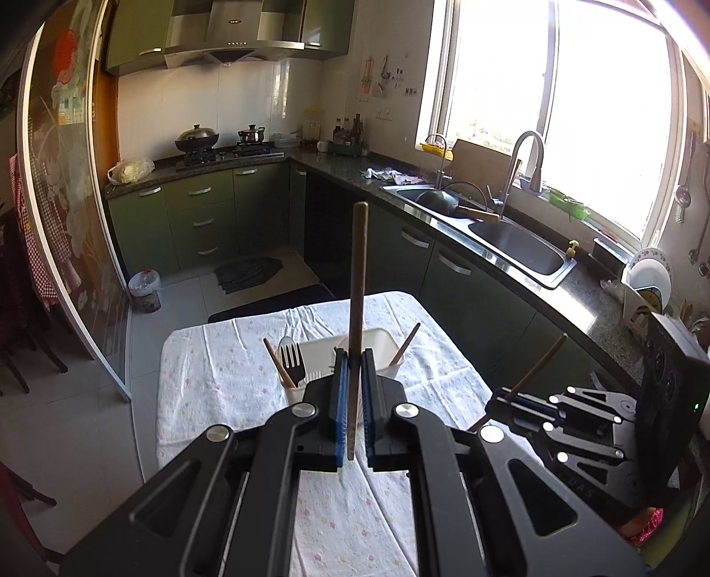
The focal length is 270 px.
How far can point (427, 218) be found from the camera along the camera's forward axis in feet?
2.967

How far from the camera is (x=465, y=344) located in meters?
0.862

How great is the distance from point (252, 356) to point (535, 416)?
18.15 inches

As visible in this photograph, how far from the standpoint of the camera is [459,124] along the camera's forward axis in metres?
1.290

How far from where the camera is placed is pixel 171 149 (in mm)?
1555

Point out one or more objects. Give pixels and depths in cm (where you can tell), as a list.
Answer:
- light chopstick (278, 362): 25.2 cm
- cloth-covered table (213, 369): 43.9 cm
- dark wooden chopstick (357, 284)
- white utensil holder (382, 344): 33.8 cm

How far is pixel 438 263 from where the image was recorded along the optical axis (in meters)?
0.878

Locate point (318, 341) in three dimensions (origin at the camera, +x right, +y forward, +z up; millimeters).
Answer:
(-41, 324, -61)

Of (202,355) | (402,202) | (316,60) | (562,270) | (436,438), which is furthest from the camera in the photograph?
(316,60)

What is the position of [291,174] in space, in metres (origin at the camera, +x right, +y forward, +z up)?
(-0.413, 1.706, 0.788)

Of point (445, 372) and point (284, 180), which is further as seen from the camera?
point (284, 180)

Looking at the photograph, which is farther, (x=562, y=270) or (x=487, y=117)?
(x=487, y=117)

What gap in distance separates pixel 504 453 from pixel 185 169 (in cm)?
189.4

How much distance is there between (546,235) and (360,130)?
1.444 m

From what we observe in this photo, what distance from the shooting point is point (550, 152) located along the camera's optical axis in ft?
3.007

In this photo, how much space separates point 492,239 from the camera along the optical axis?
3.385 feet

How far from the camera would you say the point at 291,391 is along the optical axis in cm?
26.6

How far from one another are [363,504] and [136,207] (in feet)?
6.034
